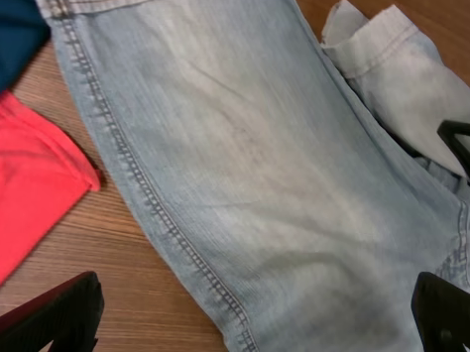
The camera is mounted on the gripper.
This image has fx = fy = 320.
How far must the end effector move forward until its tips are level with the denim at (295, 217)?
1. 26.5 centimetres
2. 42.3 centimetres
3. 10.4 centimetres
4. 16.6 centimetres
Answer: 4
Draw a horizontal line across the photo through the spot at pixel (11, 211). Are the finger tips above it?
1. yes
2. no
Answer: 2
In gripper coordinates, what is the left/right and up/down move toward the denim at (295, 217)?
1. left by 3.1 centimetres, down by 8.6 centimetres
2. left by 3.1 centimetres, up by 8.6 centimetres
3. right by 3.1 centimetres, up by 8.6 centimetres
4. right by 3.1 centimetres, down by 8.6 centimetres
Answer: 4
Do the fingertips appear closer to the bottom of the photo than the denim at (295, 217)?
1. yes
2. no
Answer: 1
